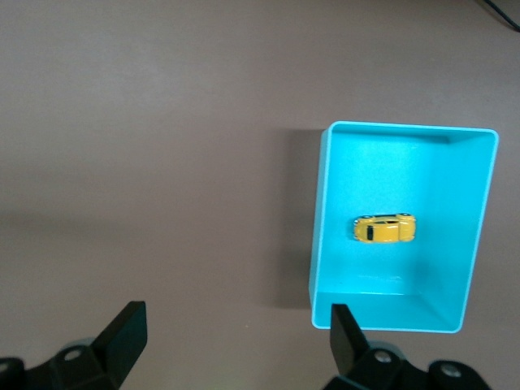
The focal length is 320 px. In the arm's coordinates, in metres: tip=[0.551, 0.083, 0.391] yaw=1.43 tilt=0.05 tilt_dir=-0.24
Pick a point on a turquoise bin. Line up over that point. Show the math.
Turquoise bin: at (321, 213)
Going straight down, the gripper lands at: (254, 192)
Gap right in the image ~ 0.099 m
Gap up in the image ~ -0.016 m
Image right, in the arm's axes = (cos(yaw), sin(yaw)) = (cos(1.43), sin(1.43)) = (0.140, 0.990)
Image up, in the arm's axes = (-sin(yaw), cos(yaw)) = (-0.990, 0.140)
Move = gap right * image right + gap up * image up = 0.099 * (0.140, 0.990) + (-0.016) * (-0.990, 0.140) = (0.030, 0.096) m
Goal = tip + move = (0.551, 0.083) + (0.030, 0.096) = (0.581, 0.179) m
Length of the move = sqrt(0.030**2 + 0.096**2) = 0.101 m
Lined up to begin with (within 0.02 m)? 0.101 >= 0.02, so no
